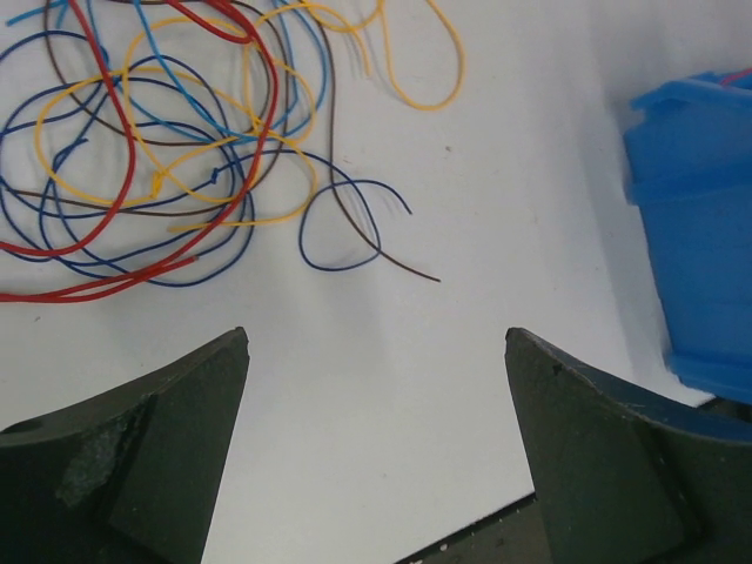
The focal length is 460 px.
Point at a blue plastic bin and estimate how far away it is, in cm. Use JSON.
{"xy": [690, 147], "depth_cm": 29.2}
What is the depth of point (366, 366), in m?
0.288
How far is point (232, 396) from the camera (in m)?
0.133
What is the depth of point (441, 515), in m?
0.304
